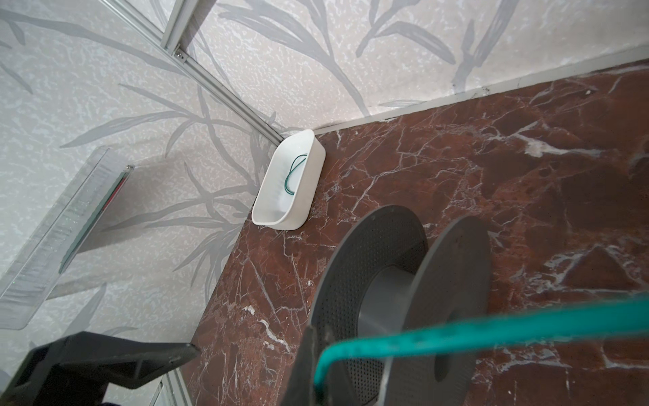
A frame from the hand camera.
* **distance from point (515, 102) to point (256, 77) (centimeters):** 56.2
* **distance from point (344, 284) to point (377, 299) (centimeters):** 3.9
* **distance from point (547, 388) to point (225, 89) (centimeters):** 86.0
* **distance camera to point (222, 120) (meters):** 0.738
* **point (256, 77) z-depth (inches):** 24.2
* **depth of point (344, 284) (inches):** 7.4
